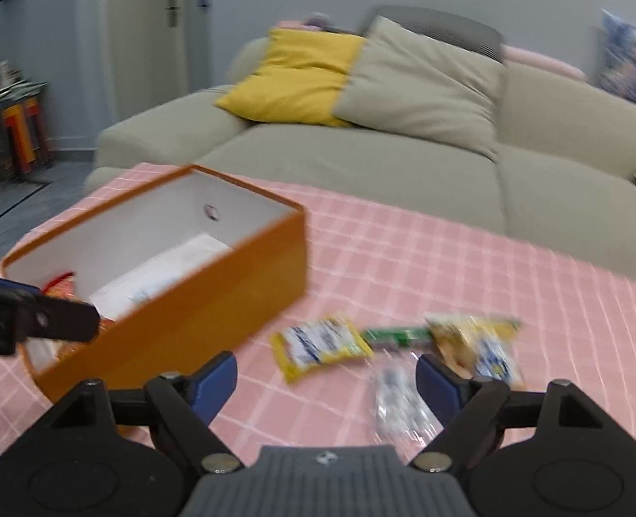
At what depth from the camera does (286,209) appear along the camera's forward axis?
0.381 meters

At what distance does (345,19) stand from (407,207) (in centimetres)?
105.4

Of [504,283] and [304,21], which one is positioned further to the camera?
[304,21]

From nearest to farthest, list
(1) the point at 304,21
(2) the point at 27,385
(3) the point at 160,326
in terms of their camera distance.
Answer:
(3) the point at 160,326, (2) the point at 27,385, (1) the point at 304,21

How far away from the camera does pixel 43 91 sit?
1.880 m

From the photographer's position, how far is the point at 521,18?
0.964 meters

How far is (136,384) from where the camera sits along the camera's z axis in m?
0.261

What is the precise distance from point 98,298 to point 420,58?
992 millimetres

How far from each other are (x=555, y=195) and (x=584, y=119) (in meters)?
0.543

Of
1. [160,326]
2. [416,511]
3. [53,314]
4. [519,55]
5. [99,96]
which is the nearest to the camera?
[416,511]

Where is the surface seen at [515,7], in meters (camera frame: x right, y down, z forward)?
(0.719, -0.943, 0.948)

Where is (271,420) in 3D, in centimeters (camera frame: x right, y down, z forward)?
(-4.1, 14.1, 29.1)

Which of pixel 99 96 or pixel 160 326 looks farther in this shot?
pixel 99 96

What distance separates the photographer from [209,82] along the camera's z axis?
2.616 metres

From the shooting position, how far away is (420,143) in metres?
0.860

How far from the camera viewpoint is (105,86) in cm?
189.6

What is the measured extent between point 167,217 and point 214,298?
226 millimetres

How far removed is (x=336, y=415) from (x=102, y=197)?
649mm

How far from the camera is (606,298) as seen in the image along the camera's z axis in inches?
16.18

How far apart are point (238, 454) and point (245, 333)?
0.127 meters

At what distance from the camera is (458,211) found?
0.619 m

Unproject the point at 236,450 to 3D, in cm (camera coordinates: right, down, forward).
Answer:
(-6.9, 16.0, 26.7)
